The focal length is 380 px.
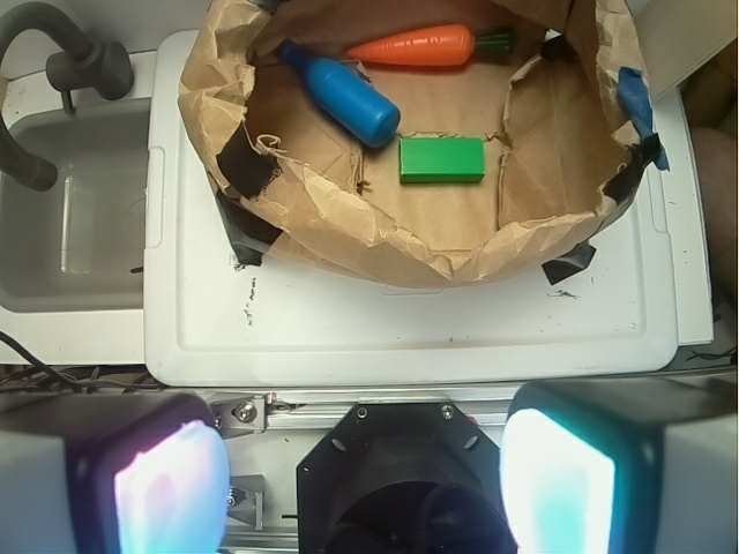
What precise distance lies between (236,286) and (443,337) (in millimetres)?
161

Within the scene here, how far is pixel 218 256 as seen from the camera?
0.966ft

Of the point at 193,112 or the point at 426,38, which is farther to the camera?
the point at 426,38

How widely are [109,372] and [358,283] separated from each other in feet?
0.699

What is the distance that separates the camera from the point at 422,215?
11.25 inches

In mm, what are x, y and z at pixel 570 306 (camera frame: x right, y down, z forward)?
(164, 18, 278)

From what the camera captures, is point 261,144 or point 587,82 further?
point 587,82

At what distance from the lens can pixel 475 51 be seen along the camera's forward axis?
0.298m

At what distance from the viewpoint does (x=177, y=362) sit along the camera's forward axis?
0.289m

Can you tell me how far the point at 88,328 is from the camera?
0.975 feet

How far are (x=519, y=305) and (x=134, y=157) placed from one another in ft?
1.079

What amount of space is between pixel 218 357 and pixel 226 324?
0.99 inches

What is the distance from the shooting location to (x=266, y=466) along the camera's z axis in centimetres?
27.9

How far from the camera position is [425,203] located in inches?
11.28

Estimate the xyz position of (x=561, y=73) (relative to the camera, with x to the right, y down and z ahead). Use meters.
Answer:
(0.164, -0.163, 0.282)

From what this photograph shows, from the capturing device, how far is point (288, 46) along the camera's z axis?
0.942ft

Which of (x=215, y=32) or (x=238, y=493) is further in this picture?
(x=238, y=493)

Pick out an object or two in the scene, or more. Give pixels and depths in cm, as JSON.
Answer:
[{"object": "paper basin", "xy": [382, 248], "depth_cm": 17.2}, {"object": "grey sink", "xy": [71, 219], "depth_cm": 30.9}, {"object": "carrot", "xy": [416, 46], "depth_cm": 28.4}, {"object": "white board", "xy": [404, 329], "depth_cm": 28.2}]
